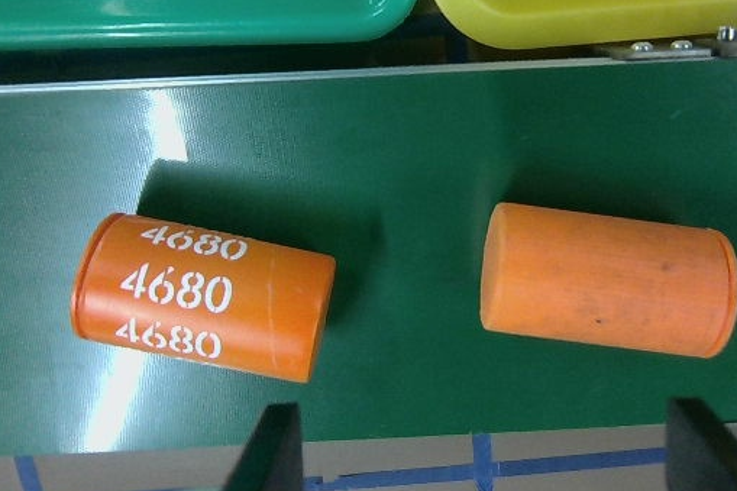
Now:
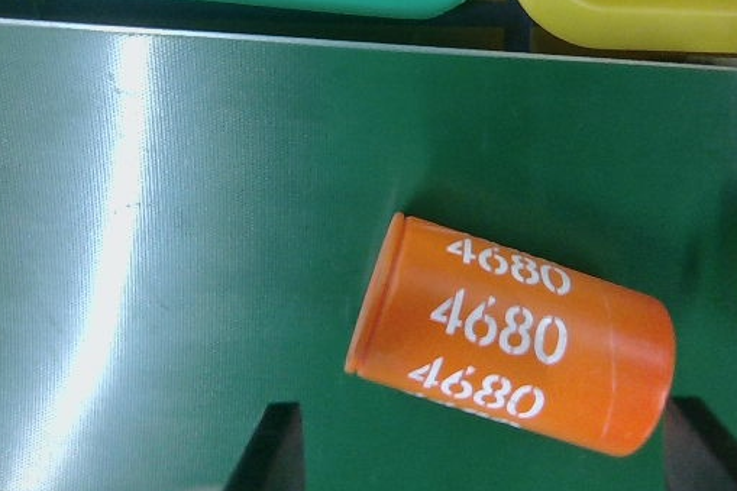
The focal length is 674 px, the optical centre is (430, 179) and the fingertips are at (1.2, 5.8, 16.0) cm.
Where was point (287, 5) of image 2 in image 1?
[255, 43]
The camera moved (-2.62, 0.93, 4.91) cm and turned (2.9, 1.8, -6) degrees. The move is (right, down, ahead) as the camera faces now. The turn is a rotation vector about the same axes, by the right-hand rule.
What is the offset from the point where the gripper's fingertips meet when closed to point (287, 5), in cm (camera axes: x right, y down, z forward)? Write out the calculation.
Match in image 1: (255, 43)
Lens distortion: small
Corrected for the turn = (255, 43) rotated by (-2.9, -1.8, 6) degrees = (247, 59)
Parallax in y = 59 - 5 = 54 px
Pixels from centre = 59 - 179 = -120 px
Depth = (focal length × move down - pixels from centre × move ahead) / parallax = (674 × 0.93 - (-120) × 4.91) / 54 = (626.82 - (-589.2)) / 54 = 1216.02 / 54 = 22.5 cm
Right of the camera = (x - centre x) × depth / focal length = (287 - 430) × 22.5 / 674 = -4.8 cm
Down from the camera = (y - centre y) × depth / focal length = (5 - 179) × 22.5 / 674 = -5.8 cm
From the fingertips = (right, down, depth) - fingertips = (-4.8, -5.8, 22.5) - (1.2, 5.8, 16.0) = (-6.0, -11.6, 6.5) cm
Between the fingers? no
